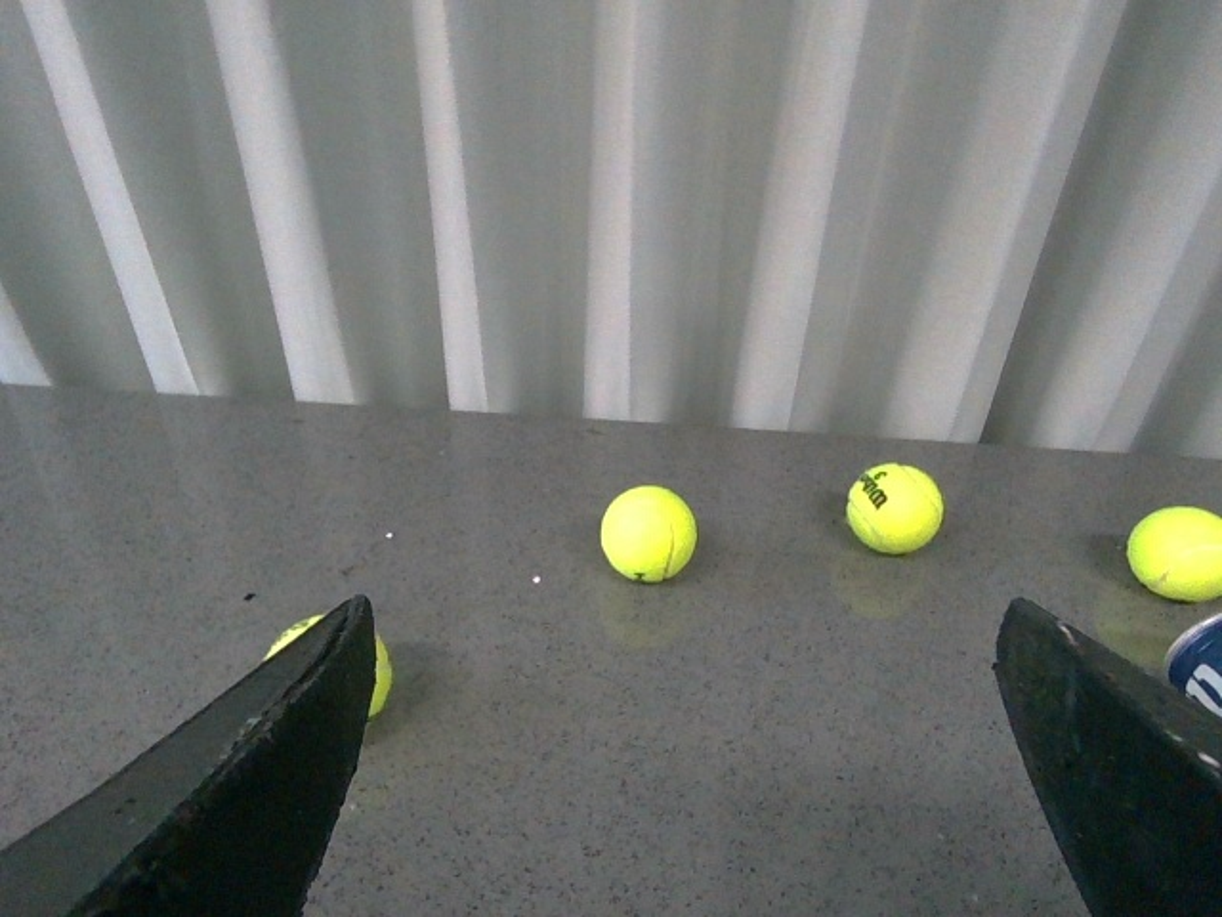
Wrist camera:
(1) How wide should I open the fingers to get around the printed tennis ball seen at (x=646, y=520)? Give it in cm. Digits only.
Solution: 6.5
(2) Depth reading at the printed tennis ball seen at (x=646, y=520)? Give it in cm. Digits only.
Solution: 51.6
